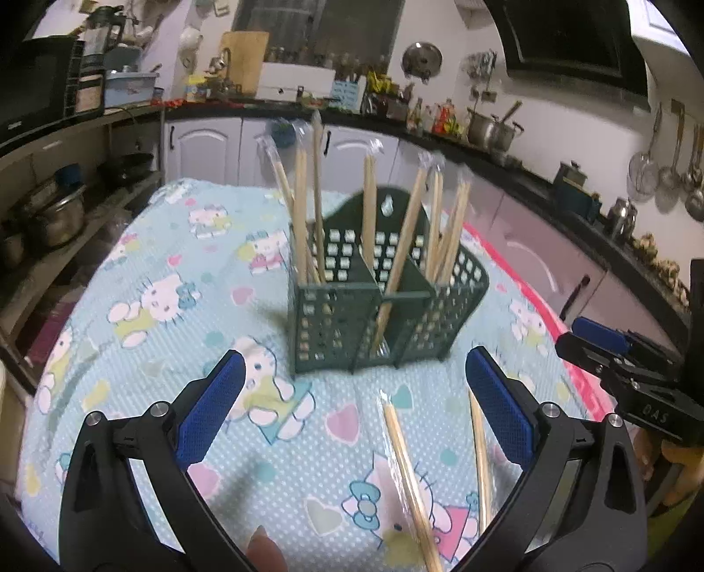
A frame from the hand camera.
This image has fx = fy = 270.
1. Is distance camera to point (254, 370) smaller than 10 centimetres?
no
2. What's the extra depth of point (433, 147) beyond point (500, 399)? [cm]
around 94 centimetres
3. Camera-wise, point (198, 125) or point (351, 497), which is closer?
point (351, 497)
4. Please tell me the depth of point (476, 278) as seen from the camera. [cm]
around 25 centimetres
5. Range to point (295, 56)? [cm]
around 133 centimetres
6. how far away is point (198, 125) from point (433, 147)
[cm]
around 112 centimetres
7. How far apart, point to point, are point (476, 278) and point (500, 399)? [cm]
around 19 centimetres
